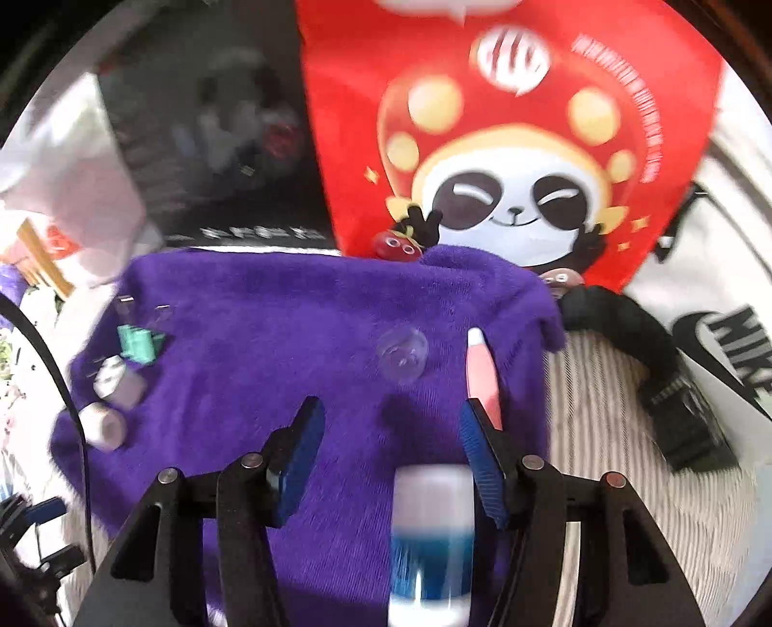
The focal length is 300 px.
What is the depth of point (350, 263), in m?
0.172
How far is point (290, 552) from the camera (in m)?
0.113
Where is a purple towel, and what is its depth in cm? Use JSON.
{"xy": [270, 338], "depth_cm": 18.2}
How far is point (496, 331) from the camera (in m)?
0.163
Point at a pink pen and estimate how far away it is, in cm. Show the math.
Pixel: (483, 372)
Endpoints: (466, 380), (498, 377)
Size in pixels = √((498 − 466)² + (380 − 377)²) = 32 px
Actual size ≈ 1.8 cm
Distance = focal length × actual size ÷ size in pixels = 300 × 1.8 ÷ 32 = 16.9 cm
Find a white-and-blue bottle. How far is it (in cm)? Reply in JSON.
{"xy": [432, 540], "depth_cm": 9.1}
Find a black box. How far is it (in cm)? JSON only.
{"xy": [213, 145], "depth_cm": 15.5}
